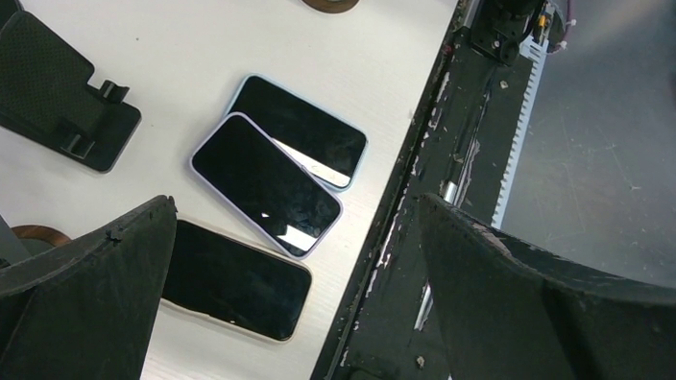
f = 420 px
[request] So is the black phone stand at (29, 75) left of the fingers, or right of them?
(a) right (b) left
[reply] (b)
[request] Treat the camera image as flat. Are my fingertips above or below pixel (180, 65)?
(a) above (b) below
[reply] (b)
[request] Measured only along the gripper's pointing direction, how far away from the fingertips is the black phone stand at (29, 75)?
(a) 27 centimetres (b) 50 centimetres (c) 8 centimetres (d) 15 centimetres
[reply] (d)
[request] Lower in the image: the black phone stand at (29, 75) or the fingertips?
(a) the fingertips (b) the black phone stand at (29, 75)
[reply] (a)
